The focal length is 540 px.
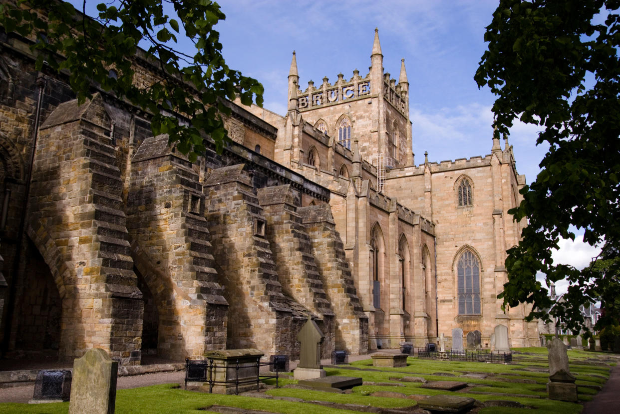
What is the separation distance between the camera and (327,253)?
87.7 feet

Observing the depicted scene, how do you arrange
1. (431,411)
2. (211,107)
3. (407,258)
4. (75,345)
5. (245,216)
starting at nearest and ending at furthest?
(211,107) → (431,411) → (75,345) → (245,216) → (407,258)

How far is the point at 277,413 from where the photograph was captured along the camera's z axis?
30.9ft

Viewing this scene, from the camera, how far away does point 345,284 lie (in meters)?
26.2

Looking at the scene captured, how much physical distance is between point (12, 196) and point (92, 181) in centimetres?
260

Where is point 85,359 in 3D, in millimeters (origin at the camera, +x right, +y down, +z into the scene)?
(-2592, 1752, 6203)

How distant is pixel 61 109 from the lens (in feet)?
52.6

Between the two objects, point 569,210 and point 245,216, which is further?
point 245,216

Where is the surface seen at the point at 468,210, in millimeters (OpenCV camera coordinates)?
(12545, 257, 42594)

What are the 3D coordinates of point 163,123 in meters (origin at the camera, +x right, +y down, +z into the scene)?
(-1.86, -1.06, 6.83)

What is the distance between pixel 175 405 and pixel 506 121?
7.52m

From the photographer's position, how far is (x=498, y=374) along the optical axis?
1770cm

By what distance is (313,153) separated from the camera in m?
39.2

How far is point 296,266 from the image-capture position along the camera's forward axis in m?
23.5

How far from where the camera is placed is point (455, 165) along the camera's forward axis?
4397cm

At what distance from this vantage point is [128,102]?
766 inches

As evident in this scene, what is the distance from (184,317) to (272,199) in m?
9.70

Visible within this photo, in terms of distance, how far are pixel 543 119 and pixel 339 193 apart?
2474 cm

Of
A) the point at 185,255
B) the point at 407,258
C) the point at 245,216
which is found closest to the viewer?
the point at 185,255

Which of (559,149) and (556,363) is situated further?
(556,363)

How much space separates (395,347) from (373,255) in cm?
597

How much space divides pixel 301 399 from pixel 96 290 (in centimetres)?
570

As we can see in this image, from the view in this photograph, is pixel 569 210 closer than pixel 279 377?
Yes
